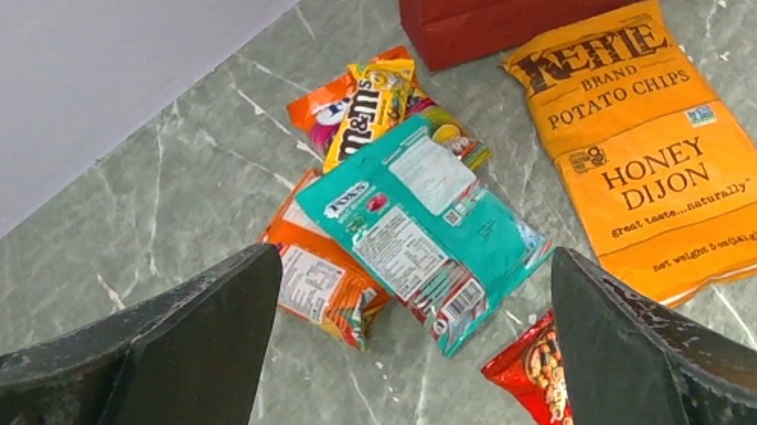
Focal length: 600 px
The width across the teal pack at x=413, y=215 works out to 12 centimetres.
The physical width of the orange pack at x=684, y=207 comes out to 17 centimetres.
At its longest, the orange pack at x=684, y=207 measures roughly 28 centimetres.
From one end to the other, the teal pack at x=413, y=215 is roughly 17 centimetres.
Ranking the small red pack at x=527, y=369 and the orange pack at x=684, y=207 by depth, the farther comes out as the orange pack.
